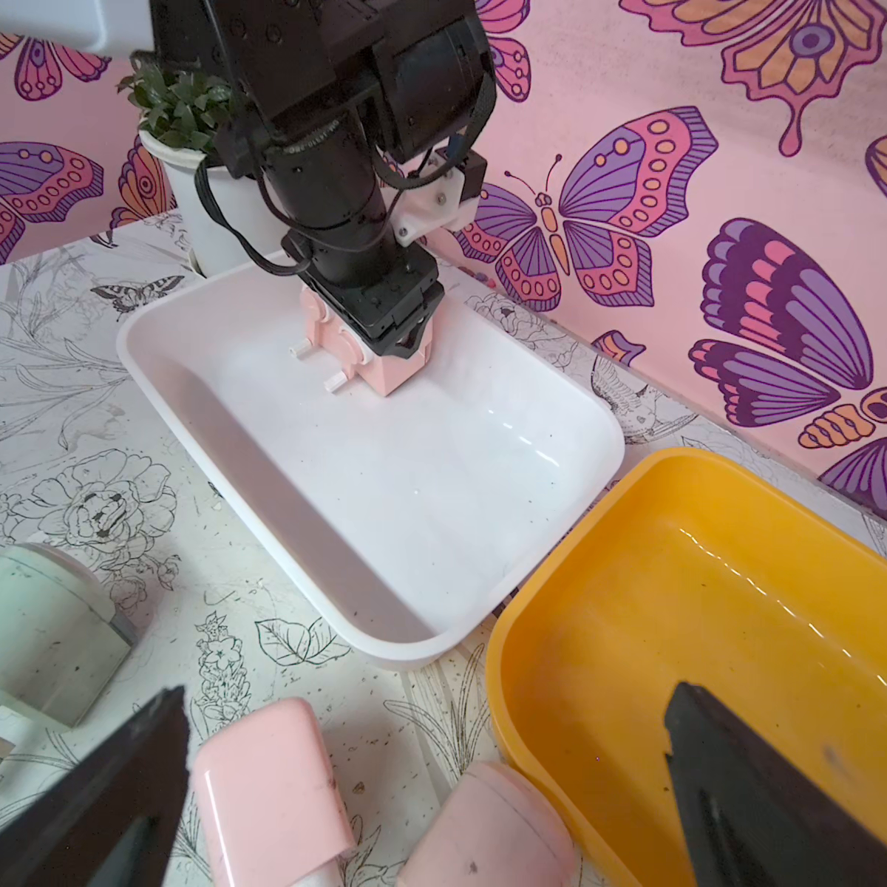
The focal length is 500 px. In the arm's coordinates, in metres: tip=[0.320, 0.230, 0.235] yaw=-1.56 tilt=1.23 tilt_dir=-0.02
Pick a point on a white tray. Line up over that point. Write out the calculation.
White tray: pixel (369, 490)
Where the gripper would land: (388, 866)
Offset right in the picture: about -0.030 m
Offset up in the picture: about 0.218 m
Picture right, in the arm's axes = (cos(yaw), sin(yaw)) = (cos(-1.56), sin(-1.56)) = (0.011, -1.000)
Picture up, in the arm's axes = (-sin(yaw), cos(yaw)) = (1.000, 0.011)
Move = offset right * picture right + offset up * picture up = -0.030 * (0.011, -1.000) + 0.218 * (1.000, 0.011) = (0.218, 0.032) m
Goal = tip + move = (0.320, 0.230) + (0.218, 0.032) = (0.538, 0.262) m
Distance to move = sqrt(0.218^2 + 0.032^2) = 0.220 m
Lined up to begin with (within 0.02 m)? 0.220 >= 0.02, so no
